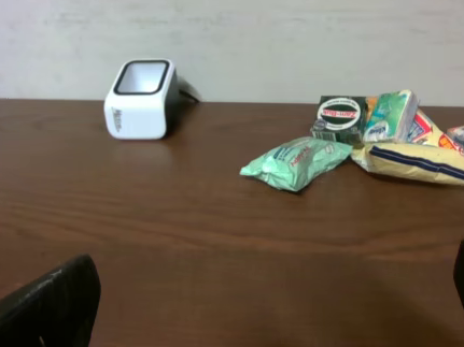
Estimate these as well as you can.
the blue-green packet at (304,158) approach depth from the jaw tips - 29.1 centimetres
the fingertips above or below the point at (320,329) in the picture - above
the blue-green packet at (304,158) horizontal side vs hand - right
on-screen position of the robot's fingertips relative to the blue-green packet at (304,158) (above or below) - below
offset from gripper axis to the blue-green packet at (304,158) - 3.9 centimetres right and 10.2 centimetres down
